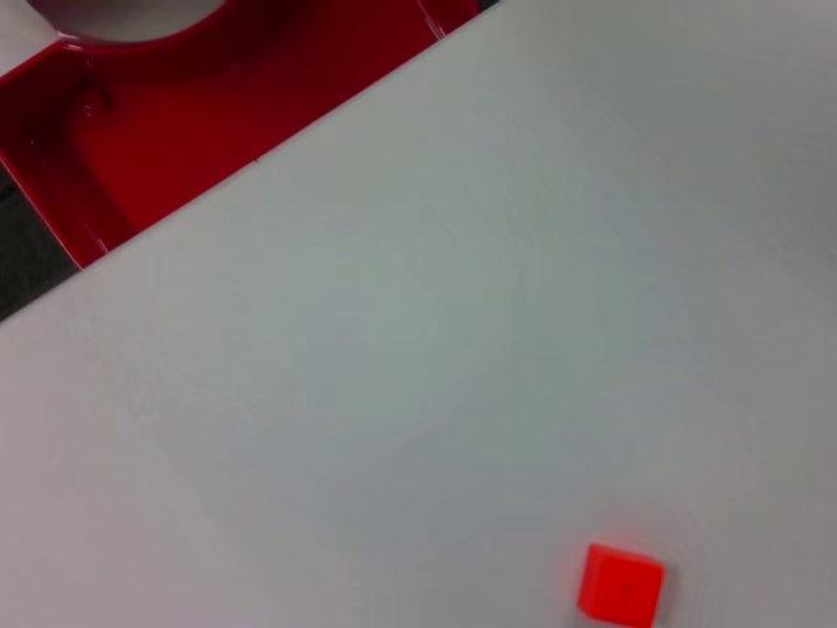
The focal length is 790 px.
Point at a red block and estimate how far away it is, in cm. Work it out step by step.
Position in the image: (623, 582)
Opposite edges: (584, 579), (658, 596)
Size in the image = √((658 − 584)² + (596 − 579)²) = 76 px
True size ≈ 1.7 cm
Distance from the camera = focal length × true size ÷ size in the image = 790 × 1.7 ÷ 76 = 17.7 cm
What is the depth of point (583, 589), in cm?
19.2
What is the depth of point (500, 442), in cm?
19.4
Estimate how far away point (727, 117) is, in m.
0.20
